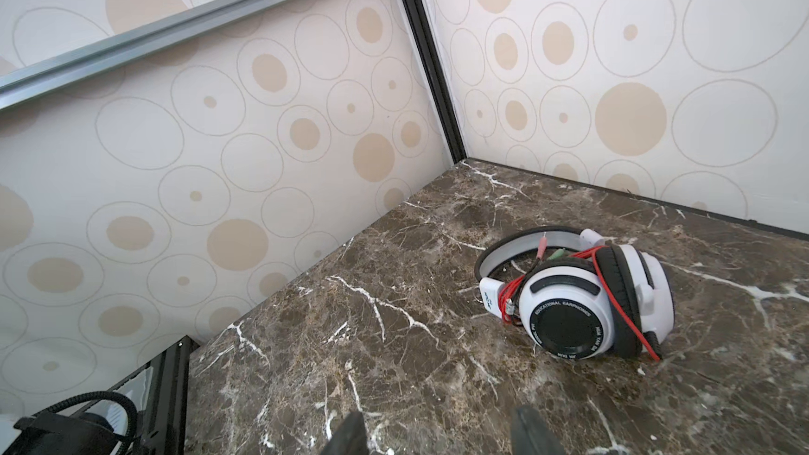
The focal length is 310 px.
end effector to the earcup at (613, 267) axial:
0.182 m
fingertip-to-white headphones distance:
0.233 m
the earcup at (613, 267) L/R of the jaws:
right
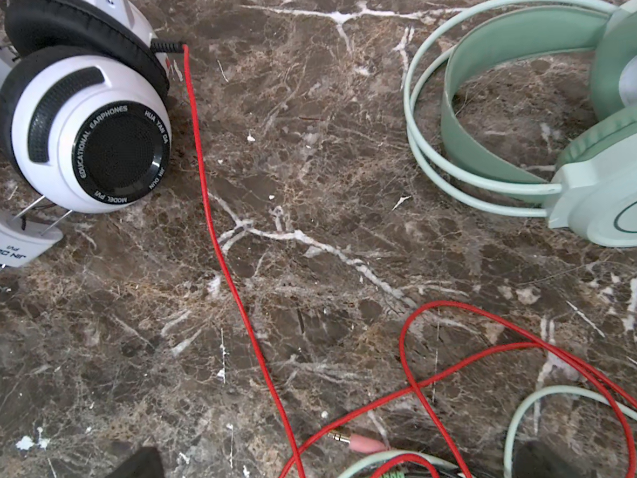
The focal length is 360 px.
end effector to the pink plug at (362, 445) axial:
0.086 m
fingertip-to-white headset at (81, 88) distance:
0.245 m
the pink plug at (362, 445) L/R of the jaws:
right
